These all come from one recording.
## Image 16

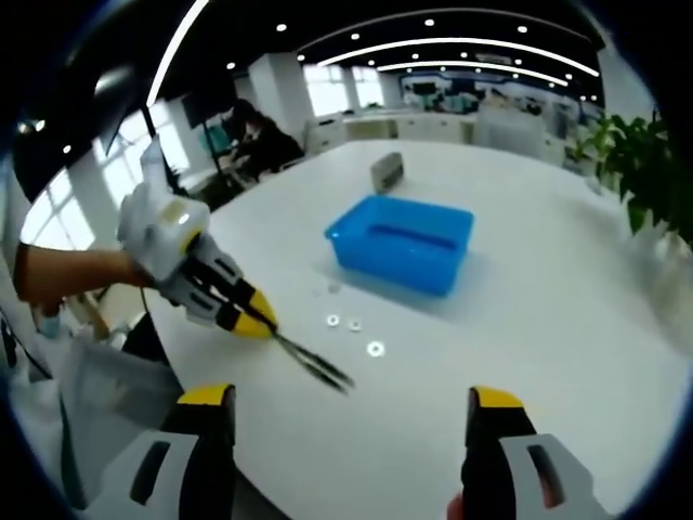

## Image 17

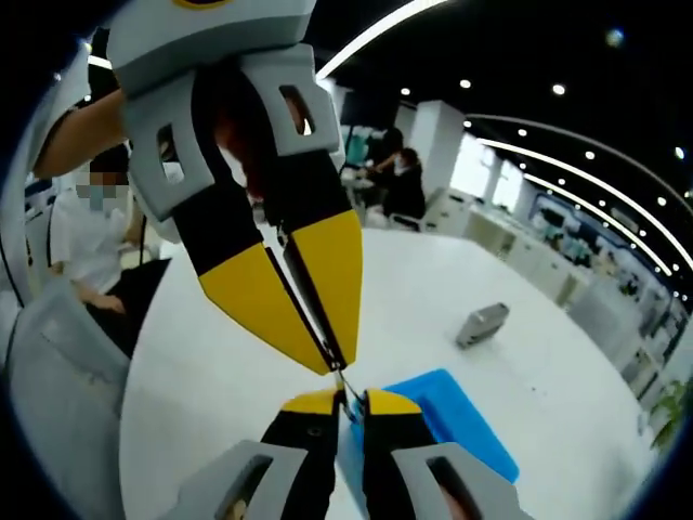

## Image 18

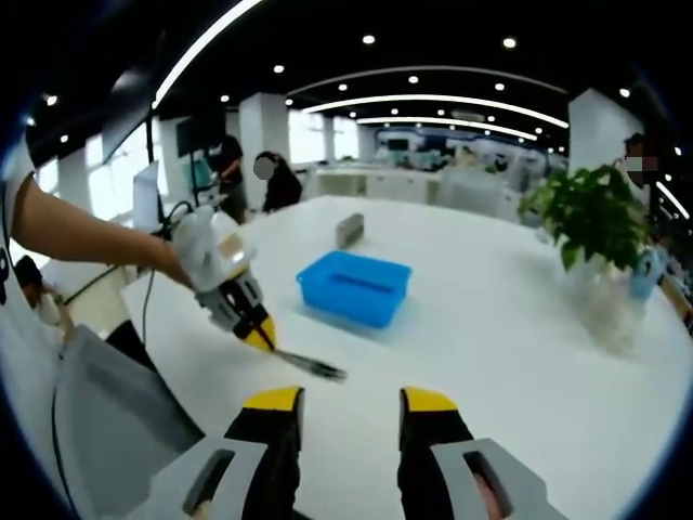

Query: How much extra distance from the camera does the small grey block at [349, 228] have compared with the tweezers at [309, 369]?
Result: The small grey block at [349, 228] is 0.313 m farther back.
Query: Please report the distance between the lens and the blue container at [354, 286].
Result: 0.442 m or so.
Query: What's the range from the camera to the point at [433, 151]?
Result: 4.331 m or so.
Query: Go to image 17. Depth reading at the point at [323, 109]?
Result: 0.064 m.
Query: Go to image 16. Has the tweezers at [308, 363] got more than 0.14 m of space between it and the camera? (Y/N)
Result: Y.
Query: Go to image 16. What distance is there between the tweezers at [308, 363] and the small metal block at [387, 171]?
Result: Roughly 0.411 m.
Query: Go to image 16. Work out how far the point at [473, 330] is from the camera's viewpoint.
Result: Looks like 0.210 m.
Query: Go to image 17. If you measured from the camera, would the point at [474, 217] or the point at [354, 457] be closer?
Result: The nearer one is the point at [354, 457].
